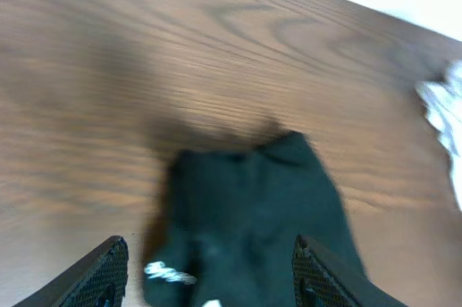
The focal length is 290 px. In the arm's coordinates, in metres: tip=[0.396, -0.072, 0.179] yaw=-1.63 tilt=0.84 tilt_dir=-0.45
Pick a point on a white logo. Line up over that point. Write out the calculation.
White logo: at (157, 269)
Where the gripper would land: (120, 241)
Error right in the picture ≈ 0.031 m
Error up in the picture ≈ -0.022 m
Picture right, in the arm's axes = (cos(yaw), sin(yaw)) = (cos(-1.63), sin(-1.63)) = (-0.059, -0.998)
Picture up, in the arm's axes = (-sin(yaw), cos(yaw)) = (0.998, -0.059)
Move = error right · picture right + error up · picture up = 0.031 · (-0.059, -0.998) + (-0.022) · (0.998, -0.059) = (-0.024, -0.030) m
Target = tip + move = (0.396, -0.072) + (-0.024, -0.030) = (0.372, -0.102) m
Length of the move = √((-0.024)² + (-0.030)²) = 0.038 m
Lined up before moving (within 0.02 m)? 0.038 ≥ 0.02, so no
